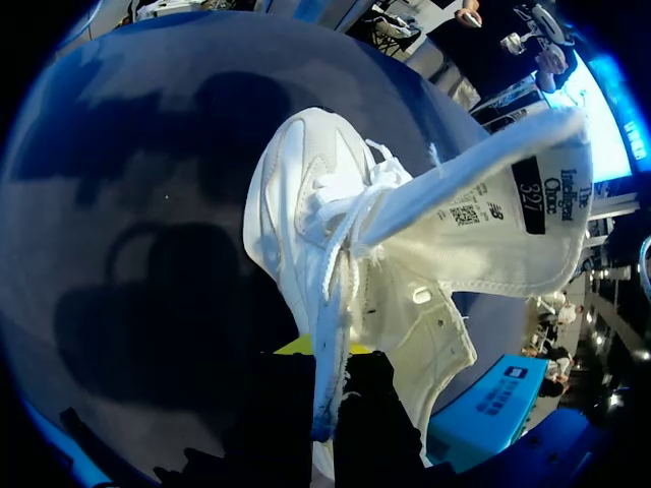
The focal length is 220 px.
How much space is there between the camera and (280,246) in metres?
0.12

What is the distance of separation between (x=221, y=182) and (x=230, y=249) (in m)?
0.05

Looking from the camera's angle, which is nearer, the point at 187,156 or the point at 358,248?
the point at 358,248

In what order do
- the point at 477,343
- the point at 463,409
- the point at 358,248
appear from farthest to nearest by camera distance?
the point at 477,343 → the point at 463,409 → the point at 358,248

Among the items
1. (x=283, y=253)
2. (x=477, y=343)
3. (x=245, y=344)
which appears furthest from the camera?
(x=477, y=343)

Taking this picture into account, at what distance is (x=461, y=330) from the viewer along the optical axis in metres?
0.08

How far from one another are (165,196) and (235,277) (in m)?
0.09

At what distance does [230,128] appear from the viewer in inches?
6.04

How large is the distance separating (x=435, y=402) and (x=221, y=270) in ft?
1.10

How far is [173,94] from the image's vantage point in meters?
0.13

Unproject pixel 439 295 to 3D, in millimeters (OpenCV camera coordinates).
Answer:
(57, 23, 94)

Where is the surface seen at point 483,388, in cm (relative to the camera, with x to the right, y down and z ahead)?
(30.1, 26.3, 25.4)

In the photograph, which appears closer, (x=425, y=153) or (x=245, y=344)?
(x=245, y=344)

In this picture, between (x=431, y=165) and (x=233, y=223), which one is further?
(x=431, y=165)

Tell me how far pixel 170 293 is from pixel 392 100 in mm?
350

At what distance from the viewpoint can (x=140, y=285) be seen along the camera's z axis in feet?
0.38

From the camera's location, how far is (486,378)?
0.28 meters

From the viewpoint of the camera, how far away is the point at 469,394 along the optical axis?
0.827 ft

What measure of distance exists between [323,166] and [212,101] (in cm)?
14.3

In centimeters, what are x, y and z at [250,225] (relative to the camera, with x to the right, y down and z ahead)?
(-5.0, -1.6, 14.2)

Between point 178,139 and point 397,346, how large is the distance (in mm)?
221

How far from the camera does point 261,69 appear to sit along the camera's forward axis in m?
0.17

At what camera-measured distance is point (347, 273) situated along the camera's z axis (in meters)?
0.08
